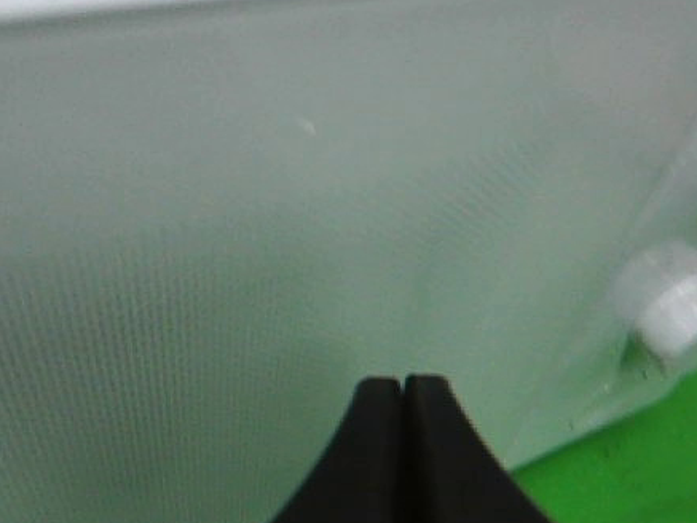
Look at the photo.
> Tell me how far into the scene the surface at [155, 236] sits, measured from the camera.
Roughly 11.9 centimeters from the viewpoint.
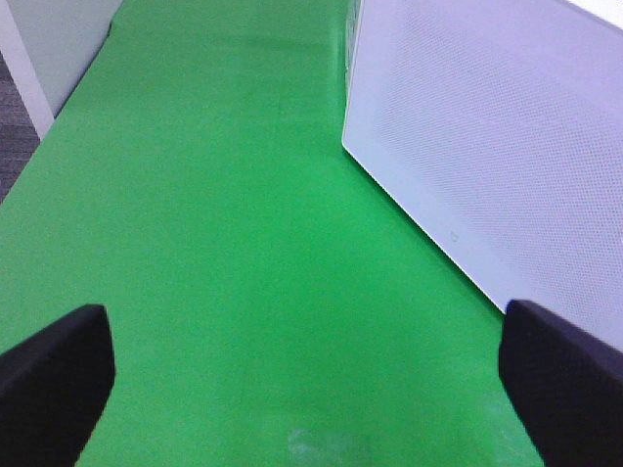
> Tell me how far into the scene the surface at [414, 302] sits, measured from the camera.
Roughly 43.2 centimeters from the viewpoint.
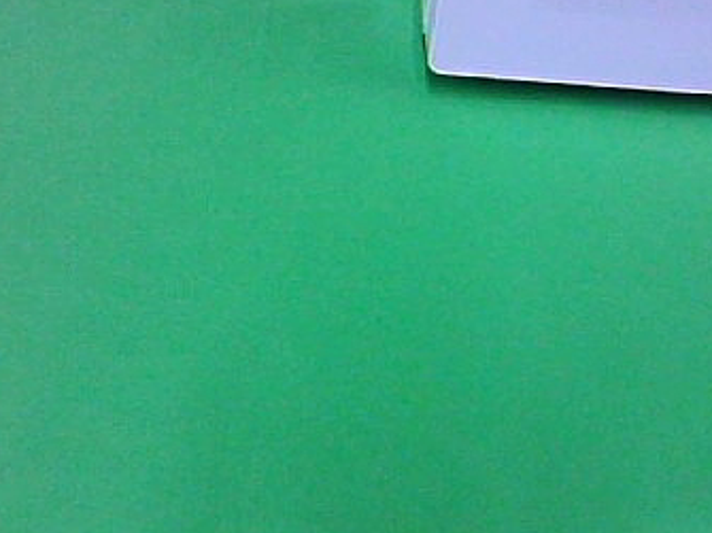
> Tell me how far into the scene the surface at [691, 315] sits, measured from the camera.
Roughly 46.2 centimeters from the viewpoint.
